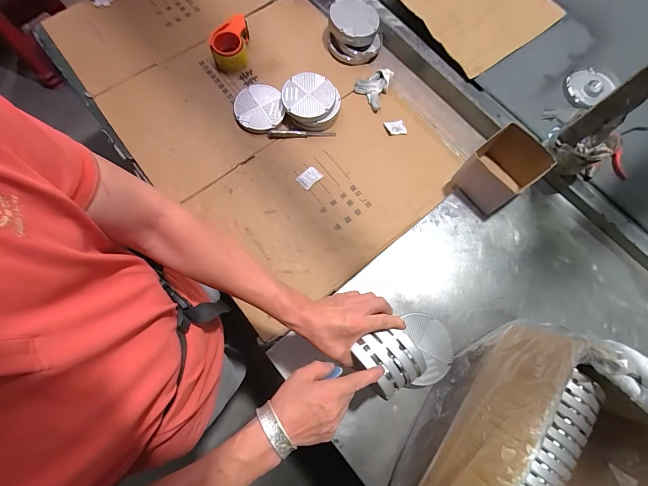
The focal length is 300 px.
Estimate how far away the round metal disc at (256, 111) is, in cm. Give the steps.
Edge pixels: (233, 110), (284, 110)
Actual size parallel to the image plane ~ 13.8 cm
Size in the image = 284 - 233 = 51 px
Depth = focal length * actual size / size in the image = 300 * 13.8 / 51 = 81.2 cm
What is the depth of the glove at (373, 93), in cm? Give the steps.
Edge pixels: (390, 69), (373, 111)
Actual size parallel to the image plane ~ 12.5 cm
Size in the image = sqrt((390 - 373)**2 + (111 - 69)**2) = 45 px
Depth = focal length * actual size / size in the image = 300 * 12.5 / 45 = 83.3 cm
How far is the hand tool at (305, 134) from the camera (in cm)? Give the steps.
Edge pixels: (267, 133), (335, 133)
Actual size parallel to the image plane ~ 18.2 cm
Size in the image = 335 - 267 = 68 px
Depth = focal length * actual size / size in the image = 300 * 18.2 / 68 = 80.3 cm
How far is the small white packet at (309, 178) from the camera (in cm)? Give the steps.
Edge pixels: (300, 185), (317, 170)
Actual size parallel to the image plane ~ 5.8 cm
Size in the image = sqrt((317 - 300)**2 + (185 - 170)**2) = 23 px
Depth = focal length * actual size / size in the image = 300 * 5.8 / 23 = 75.7 cm
